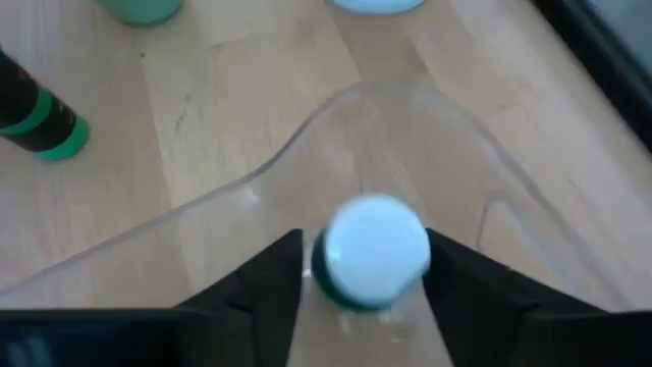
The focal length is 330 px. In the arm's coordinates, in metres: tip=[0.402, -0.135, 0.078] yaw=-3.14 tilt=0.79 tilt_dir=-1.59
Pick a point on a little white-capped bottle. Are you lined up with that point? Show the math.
Little white-capped bottle: at (372, 253)
Where the gripper would land, going straight down: (359, 243)
Error right in the picture: about 0.000 m
Error up in the picture: about -0.009 m
Picture right, in the arm's axes = (cos(yaw), sin(yaw)) = (cos(-3.14), sin(-3.14)) = (-1.000, -0.002)
Picture up, in the arm's axes = (-sin(yaw), cos(yaw)) = (0.002, -1.000)
Move = error right * picture right + error up * picture up = 0.000 * (-1.000, -0.002) + (-0.009) * (0.002, -1.000) = (0.000, 0.009) m
New position = tip + move = (0.402, -0.135) + (0.000, 0.009) = (0.402, -0.126) m
Length of the move = sqrt(0.000^2 + 0.009^2) = 0.009 m
Lined up (within 0.02 m)? 0.009 < 0.02, so yes
